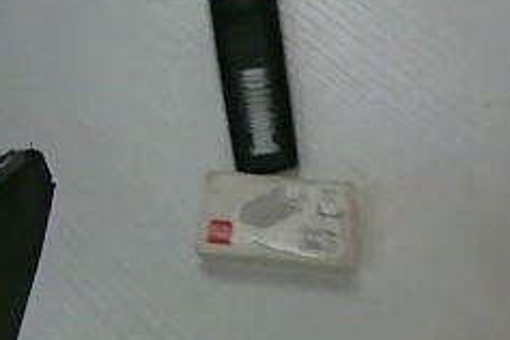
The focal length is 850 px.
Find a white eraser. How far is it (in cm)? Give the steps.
Pixel: (265, 218)
Endpoints: (204, 214), (354, 227)
Size in pixels = √((354 − 204)² + (227 − 214)²) = 151 px
Real size ≈ 5.3 cm
Depth = focal length × real size ÷ size in pixels = 850 × 5.3 ÷ 151 = 29.8 cm
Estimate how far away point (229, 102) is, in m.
0.318
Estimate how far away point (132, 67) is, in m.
0.333
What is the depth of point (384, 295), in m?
0.303
